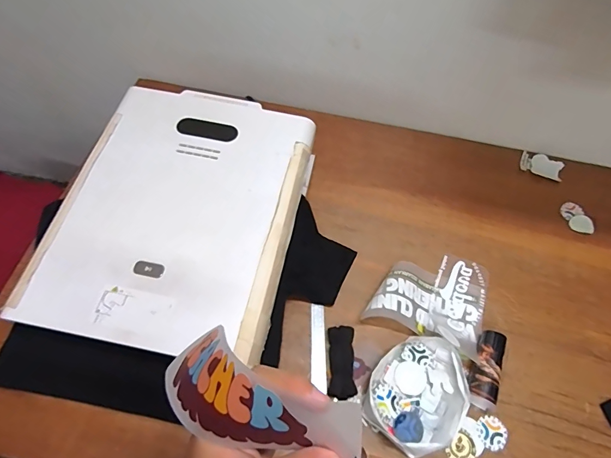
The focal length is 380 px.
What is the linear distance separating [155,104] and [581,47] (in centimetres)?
98.0

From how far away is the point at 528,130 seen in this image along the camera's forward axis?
104.6 cm

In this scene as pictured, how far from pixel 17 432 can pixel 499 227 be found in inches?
40.73

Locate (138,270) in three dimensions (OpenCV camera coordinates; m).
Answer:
(-0.271, 0.067, 0.625)

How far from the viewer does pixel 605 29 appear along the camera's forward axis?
0.865 metres

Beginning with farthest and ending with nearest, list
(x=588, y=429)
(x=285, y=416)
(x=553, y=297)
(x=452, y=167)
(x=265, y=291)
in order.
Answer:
(x=452, y=167) → (x=553, y=297) → (x=588, y=429) → (x=265, y=291) → (x=285, y=416)

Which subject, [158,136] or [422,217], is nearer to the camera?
[158,136]

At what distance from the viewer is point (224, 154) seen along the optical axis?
746 mm

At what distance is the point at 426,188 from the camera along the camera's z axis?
95.4cm

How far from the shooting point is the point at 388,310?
2.401 ft

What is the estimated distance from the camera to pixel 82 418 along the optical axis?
673 mm

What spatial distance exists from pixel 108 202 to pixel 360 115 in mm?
681

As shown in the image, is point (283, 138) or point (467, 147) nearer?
point (283, 138)

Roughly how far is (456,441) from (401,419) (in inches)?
4.16

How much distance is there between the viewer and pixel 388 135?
105.3 cm

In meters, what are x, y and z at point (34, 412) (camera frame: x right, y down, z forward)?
(-0.469, 0.318, 0.672)

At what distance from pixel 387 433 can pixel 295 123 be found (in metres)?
0.599

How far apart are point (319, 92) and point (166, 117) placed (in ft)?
1.413

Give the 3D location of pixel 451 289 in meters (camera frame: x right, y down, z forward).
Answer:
(0.313, 0.131, 0.822)

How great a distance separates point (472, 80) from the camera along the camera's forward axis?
993 mm

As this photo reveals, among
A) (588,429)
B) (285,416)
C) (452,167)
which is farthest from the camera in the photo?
(452,167)

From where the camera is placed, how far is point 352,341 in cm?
74.7

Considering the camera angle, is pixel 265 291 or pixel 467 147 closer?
pixel 265 291
